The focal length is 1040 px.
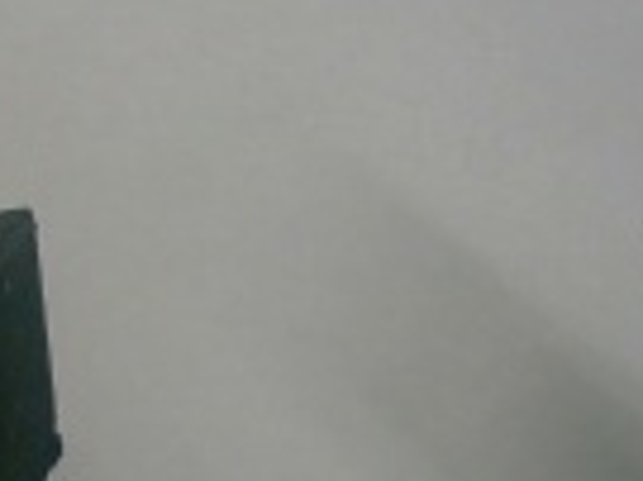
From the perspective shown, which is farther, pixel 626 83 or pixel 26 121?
pixel 26 121

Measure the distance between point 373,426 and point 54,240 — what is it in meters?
0.067

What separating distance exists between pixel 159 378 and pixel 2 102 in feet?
0.227

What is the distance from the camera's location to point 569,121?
16.4 centimetres

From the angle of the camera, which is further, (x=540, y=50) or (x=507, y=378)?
(x=540, y=50)

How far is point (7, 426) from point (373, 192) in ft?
0.285

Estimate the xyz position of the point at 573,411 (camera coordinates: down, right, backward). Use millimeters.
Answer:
(24, 35, -141)

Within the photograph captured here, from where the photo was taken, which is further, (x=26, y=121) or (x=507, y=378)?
(x=26, y=121)

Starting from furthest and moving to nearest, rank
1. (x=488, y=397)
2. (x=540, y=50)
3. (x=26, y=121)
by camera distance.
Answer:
(x=26, y=121), (x=540, y=50), (x=488, y=397)

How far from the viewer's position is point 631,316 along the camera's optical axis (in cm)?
14.6

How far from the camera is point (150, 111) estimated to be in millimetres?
187

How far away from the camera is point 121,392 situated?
0.161m

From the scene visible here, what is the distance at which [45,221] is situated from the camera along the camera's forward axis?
18.1cm

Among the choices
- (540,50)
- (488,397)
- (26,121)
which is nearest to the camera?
(488,397)

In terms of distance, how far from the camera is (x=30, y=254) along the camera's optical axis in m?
0.098

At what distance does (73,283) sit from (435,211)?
2.41 inches

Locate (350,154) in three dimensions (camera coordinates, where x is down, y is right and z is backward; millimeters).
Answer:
(-14, 5, -171)

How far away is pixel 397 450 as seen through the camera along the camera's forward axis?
0.477 feet

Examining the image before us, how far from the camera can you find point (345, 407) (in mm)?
150

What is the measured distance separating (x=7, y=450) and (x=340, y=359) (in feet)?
0.231

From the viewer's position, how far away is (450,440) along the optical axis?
14.4 cm

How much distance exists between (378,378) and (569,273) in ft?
0.105

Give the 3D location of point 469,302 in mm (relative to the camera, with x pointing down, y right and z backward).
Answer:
(9, 22, -153)
